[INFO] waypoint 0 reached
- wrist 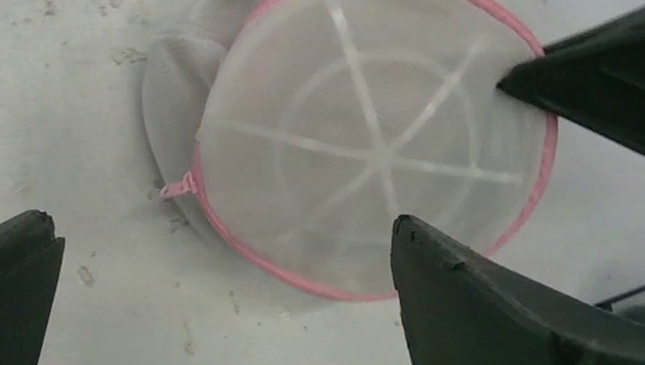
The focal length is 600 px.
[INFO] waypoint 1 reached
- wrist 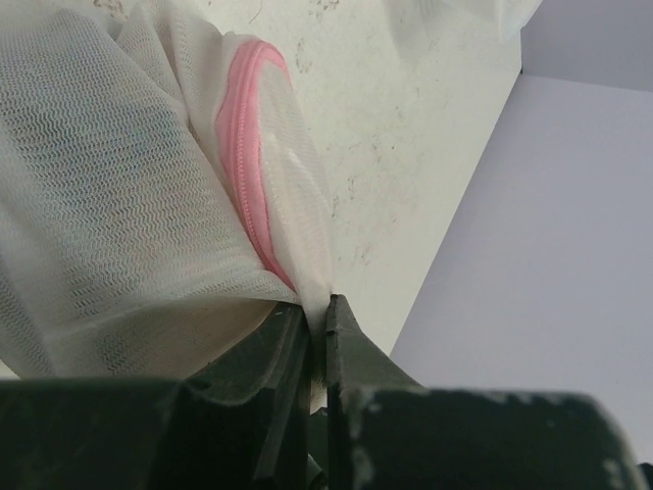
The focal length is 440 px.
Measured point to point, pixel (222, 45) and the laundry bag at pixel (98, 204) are 63 millimetres apart.
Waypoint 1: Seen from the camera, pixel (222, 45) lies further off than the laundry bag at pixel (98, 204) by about 20 millimetres.
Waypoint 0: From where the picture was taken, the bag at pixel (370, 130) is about 252 millimetres away.
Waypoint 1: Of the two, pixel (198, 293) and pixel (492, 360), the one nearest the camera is pixel (198, 293).
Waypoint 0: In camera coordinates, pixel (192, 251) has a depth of 337 millimetres.
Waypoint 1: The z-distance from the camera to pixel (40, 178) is 118 millimetres.
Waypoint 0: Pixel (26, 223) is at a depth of 123 millimetres.
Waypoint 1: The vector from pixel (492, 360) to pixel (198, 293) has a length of 701 millimetres.
